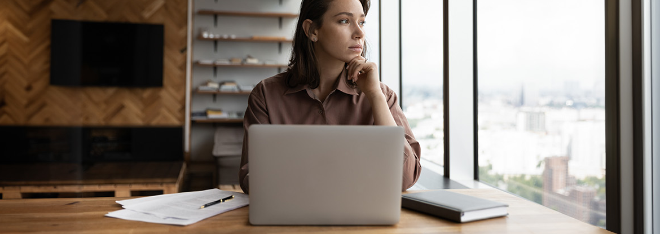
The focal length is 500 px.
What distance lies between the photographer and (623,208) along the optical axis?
62.8 inches

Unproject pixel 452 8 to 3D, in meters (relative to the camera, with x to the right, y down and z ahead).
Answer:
(0.71, -0.63, 2.86)

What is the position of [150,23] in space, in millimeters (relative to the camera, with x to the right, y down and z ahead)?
(-1719, -896, 4898)

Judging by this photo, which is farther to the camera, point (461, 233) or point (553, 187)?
point (553, 187)

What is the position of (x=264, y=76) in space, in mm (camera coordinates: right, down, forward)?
(-713, -447, 5548)

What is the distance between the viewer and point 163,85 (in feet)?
16.4

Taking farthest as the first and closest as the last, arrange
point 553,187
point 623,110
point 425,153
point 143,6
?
1. point 143,6
2. point 425,153
3. point 553,187
4. point 623,110

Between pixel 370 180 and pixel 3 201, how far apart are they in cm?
94

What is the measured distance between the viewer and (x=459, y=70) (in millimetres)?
2880

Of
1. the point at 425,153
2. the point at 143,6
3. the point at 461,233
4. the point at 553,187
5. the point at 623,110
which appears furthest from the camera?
the point at 143,6

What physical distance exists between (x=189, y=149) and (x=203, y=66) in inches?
35.0

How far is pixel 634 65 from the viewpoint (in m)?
1.53

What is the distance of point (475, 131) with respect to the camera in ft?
9.56

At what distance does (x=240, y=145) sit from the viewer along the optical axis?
5.16 meters

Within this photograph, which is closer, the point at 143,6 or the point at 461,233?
the point at 461,233

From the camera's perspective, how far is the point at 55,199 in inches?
51.3

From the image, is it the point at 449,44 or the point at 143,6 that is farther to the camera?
the point at 143,6

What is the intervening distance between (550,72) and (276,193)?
163 centimetres

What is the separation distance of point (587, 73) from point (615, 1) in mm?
364

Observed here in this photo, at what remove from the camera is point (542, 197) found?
88.4 inches

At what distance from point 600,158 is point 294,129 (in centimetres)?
133

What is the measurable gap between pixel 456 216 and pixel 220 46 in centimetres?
470

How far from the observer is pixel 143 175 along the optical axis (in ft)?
14.0
